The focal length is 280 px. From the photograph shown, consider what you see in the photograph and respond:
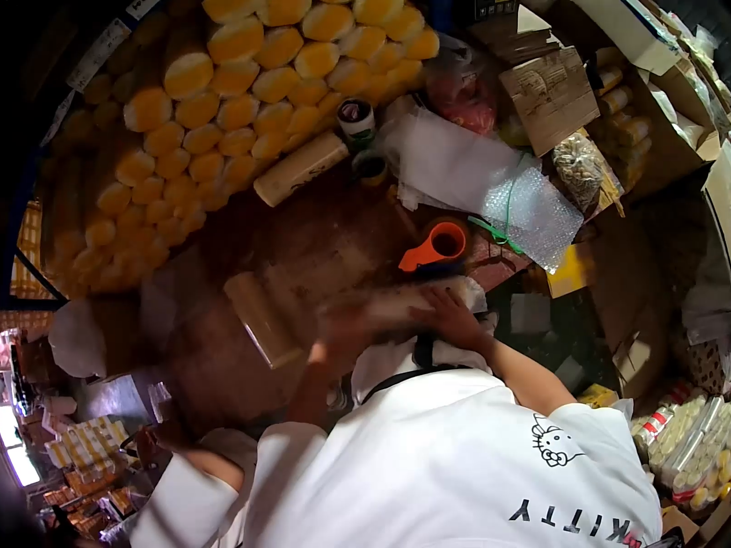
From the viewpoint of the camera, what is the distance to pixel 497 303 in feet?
4.06

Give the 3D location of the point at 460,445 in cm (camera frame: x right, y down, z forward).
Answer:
(8.7, 16.3, 21.8)

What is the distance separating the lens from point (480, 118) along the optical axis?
0.56 m

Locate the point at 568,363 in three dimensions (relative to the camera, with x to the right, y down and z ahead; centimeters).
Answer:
(102.6, 45.8, 110.3)

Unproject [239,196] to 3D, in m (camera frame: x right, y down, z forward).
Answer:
(-0.353, -0.214, 0.704)

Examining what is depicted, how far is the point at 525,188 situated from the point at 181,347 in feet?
3.44

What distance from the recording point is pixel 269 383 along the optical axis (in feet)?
2.26

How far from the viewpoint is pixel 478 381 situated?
1.148 ft

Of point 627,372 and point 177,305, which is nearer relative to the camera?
point 177,305

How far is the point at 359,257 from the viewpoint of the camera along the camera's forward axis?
2.134ft

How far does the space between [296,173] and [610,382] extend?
1.82 m

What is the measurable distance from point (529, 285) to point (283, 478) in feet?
3.91

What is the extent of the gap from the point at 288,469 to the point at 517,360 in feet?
1.17

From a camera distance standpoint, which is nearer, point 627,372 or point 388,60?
point 388,60

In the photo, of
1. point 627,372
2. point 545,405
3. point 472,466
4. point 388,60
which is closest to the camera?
point 472,466

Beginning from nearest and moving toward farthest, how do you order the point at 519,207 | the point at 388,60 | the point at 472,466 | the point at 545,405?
the point at 472,466 → the point at 545,405 → the point at 388,60 → the point at 519,207

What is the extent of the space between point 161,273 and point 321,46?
783 millimetres

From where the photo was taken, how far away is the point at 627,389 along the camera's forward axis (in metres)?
0.94

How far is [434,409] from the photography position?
0.28 m

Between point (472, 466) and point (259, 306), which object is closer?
point (472, 466)

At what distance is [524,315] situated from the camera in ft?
3.81

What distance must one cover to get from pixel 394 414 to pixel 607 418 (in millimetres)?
266

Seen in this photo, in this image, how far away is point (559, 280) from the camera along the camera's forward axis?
0.96m
